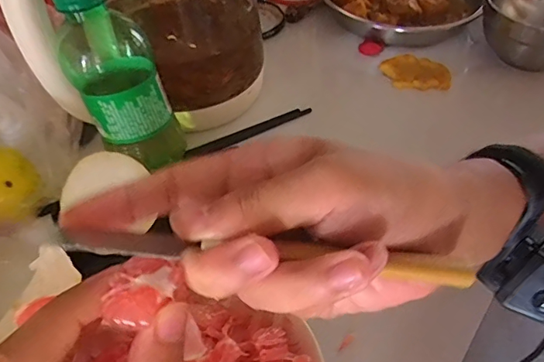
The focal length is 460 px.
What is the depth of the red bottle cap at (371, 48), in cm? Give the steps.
Edges: (358, 48), (384, 48)
Physical size ≈ 3.0 cm
Size in pixels = 384 - 358 = 26 px
Depth = focal length · physical size / size in pixels = 460 · 3.0 / 26 = 53.1 cm
